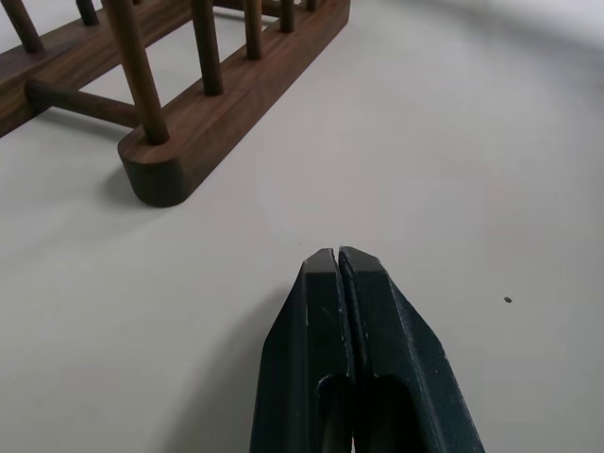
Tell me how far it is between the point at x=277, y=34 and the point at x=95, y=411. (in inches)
7.2 inches

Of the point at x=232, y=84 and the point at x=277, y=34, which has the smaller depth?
the point at x=232, y=84

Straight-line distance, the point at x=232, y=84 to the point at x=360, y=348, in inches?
5.1 inches

